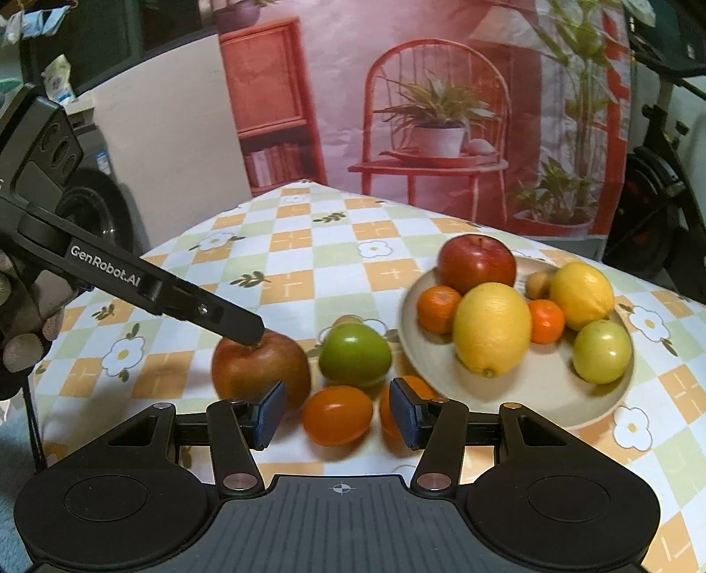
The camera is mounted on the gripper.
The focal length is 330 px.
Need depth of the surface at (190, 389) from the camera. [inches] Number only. 9.4
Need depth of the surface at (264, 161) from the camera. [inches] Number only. 31.7
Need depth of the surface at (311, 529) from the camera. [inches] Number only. 1.8
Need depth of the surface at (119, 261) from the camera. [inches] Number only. 4.3
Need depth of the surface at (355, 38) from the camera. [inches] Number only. 23.7
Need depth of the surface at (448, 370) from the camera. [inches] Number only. 8.8
